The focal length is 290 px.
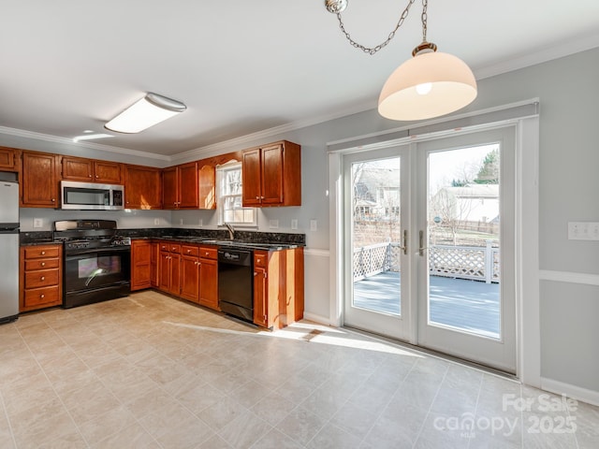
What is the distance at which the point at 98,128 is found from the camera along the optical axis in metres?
3.82

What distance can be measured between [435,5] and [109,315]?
4552mm

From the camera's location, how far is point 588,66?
197 cm

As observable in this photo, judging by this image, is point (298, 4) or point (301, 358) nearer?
point (298, 4)

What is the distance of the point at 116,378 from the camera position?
2.29 meters

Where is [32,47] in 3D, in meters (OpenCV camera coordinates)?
(-1.86, -1.23, 2.00)

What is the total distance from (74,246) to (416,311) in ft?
14.7

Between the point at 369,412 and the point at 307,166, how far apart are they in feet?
8.51

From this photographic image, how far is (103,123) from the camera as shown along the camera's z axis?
3596 mm

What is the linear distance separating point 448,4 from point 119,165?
491cm

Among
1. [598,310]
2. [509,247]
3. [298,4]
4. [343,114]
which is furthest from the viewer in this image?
[343,114]

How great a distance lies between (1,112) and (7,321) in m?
2.43

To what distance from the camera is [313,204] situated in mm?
3521

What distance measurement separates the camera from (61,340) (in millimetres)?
2969

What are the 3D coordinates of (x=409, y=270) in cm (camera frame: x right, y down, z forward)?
(109, 46, 286)

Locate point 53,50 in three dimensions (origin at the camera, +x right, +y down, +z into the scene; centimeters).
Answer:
(-175, -124, 205)

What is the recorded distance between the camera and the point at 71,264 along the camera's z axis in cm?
399

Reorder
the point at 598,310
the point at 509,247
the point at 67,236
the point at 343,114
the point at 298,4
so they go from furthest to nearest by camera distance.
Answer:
the point at 67,236
the point at 343,114
the point at 509,247
the point at 598,310
the point at 298,4

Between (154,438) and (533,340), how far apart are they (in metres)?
2.67

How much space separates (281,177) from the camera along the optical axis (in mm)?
3434

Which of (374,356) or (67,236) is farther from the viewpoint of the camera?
(67,236)

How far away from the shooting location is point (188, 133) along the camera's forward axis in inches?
160
